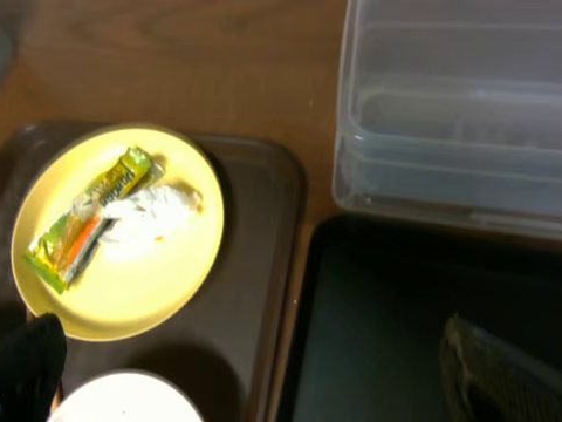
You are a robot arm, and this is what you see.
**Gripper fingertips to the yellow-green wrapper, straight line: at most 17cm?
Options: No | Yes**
No

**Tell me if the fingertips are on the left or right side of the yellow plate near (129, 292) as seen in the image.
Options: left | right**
right

